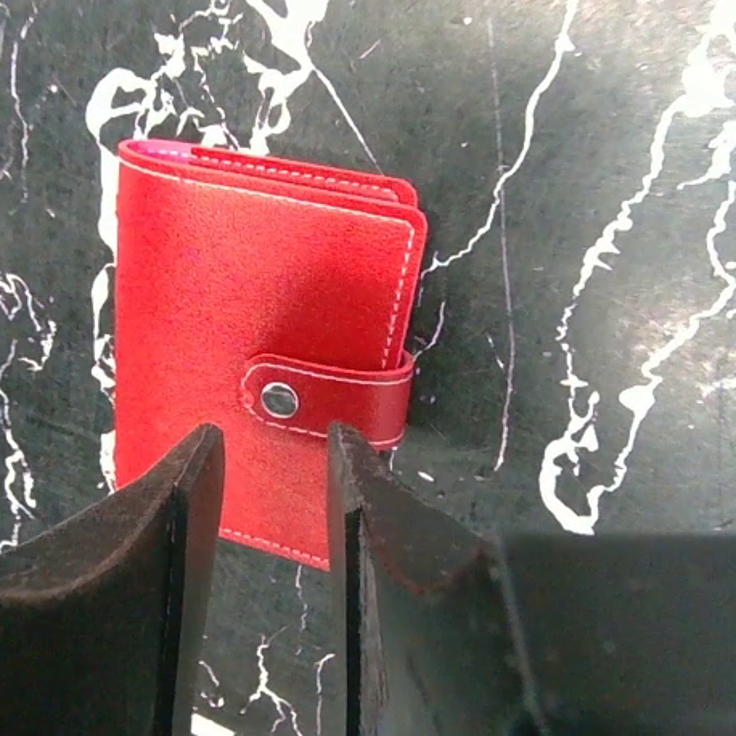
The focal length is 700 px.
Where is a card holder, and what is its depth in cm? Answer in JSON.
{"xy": [269, 246], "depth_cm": 15.9}
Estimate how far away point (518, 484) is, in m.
0.184
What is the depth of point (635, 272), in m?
0.156
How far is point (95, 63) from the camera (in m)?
0.176
